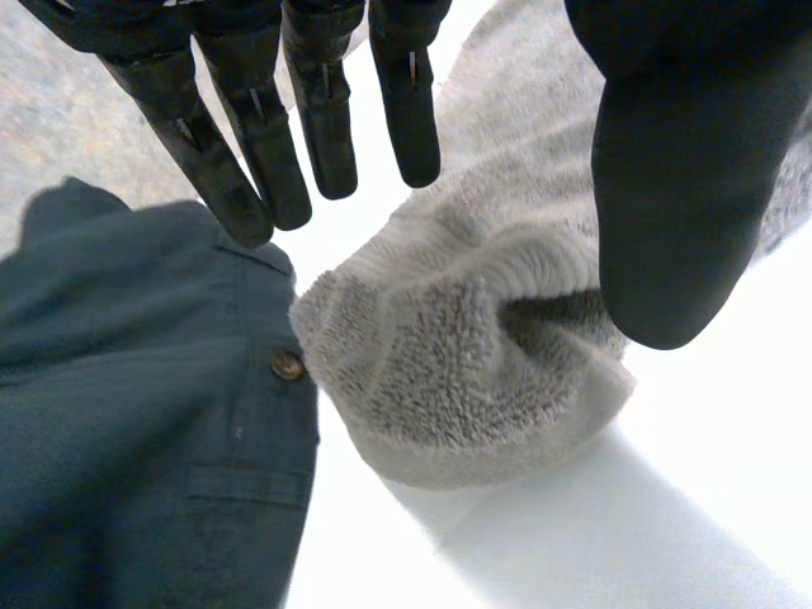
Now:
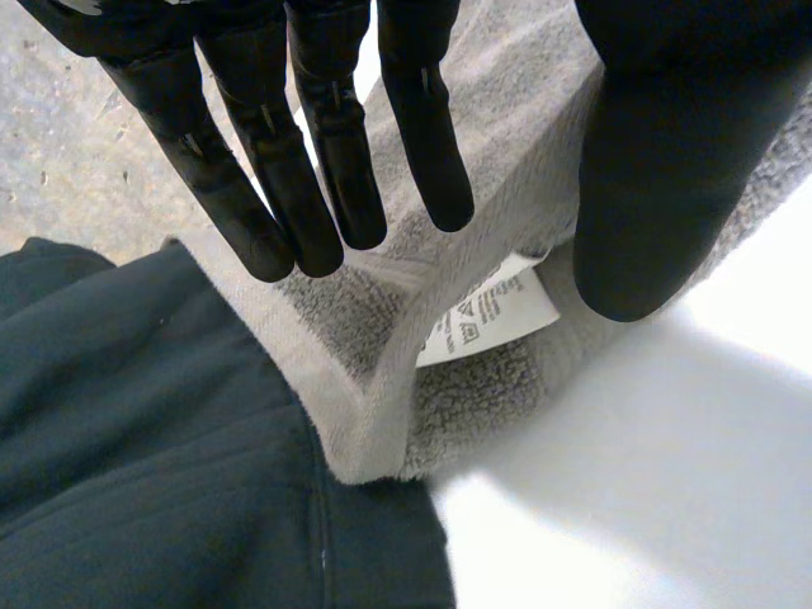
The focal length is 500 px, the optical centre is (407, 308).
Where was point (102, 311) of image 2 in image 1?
[117, 242]
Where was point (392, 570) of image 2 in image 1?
[280, 449]
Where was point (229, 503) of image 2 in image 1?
[185, 385]
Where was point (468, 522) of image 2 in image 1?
[336, 431]
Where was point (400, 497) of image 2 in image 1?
[298, 406]
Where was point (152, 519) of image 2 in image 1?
[136, 384]
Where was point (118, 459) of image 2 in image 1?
[114, 347]
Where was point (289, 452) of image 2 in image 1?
[231, 365]
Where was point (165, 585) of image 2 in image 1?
[138, 421]
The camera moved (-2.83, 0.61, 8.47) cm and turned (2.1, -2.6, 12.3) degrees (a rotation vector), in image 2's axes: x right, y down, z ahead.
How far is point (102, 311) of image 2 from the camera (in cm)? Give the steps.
In image 1: (117, 242)
Lens distortion: small
Without the rotation = (117, 242) rotated by (-2.1, 2.6, -12.3) degrees = (142, 321)
Disparity in x = 142 - 102 = 40 px
Pixels from centre = 142 - 407 = -265 px
Depth = (focal length * move right - pixels from centre * move ahead) / disparity = (500 * (-2.83) - (-265) * 8.47) / 40 = (-1415 - (-2244.55)) / 40 = 829.55 / 40 = 20.7 cm
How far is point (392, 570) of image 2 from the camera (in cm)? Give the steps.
In image 1: (280, 449)
Lens distortion: small
Without the rotation = (280, 449) rotated by (-2.1, 2.6, -12.3) degrees = (337, 489)
Disparity in y = 489 - 570 = -81 px
Pixels from centre = 489 - 308 = 181 px
Depth = (focal length * move down - pixels from centre * move ahead) / disparity = (500 * 0.61 - 181 * 8.47) / (-81) = (305 - 1533.07) / (-81) = -1228.07 / (-81) = 15.2 cm
